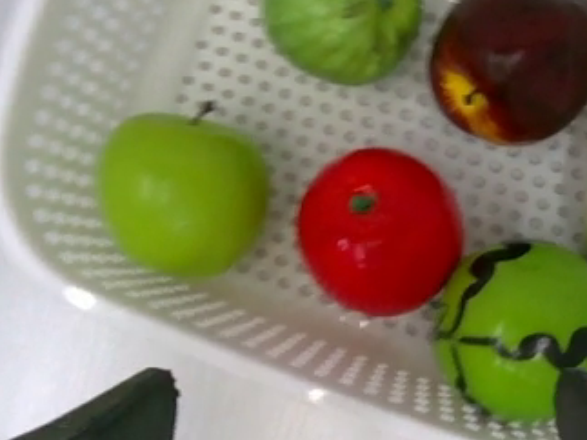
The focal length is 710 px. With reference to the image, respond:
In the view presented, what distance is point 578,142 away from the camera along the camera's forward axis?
363mm

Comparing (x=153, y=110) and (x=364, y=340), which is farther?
(x=153, y=110)

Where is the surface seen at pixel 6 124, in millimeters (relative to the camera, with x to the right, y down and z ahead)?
(-124, -41, 332)

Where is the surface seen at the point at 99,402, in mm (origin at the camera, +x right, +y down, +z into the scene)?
(-33, 31, 122)

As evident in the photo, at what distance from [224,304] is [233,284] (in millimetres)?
16

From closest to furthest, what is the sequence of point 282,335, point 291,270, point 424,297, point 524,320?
1. point 524,320
2. point 424,297
3. point 282,335
4. point 291,270

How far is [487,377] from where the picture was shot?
0.28 m

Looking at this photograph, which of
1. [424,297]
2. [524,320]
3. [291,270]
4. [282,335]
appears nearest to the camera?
[524,320]

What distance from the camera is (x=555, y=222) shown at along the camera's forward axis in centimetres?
36.0

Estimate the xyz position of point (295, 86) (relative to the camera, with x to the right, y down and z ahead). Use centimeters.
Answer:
(0.2, -7.1, 39.6)

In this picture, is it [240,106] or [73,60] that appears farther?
[240,106]

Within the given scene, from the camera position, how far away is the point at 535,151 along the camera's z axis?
14.47 inches

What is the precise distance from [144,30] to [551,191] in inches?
9.03

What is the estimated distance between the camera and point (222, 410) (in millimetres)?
380

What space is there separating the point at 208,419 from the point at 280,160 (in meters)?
0.14

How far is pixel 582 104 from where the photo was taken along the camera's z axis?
1.056 ft

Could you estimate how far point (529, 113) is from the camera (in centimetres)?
31.5

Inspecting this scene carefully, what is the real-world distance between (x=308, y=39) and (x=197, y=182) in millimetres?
84

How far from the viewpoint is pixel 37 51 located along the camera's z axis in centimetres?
34.0

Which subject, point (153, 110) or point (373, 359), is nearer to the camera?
point (373, 359)

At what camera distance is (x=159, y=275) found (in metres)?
0.37

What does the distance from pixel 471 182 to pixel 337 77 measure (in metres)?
0.09

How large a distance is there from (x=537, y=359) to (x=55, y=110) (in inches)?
9.79
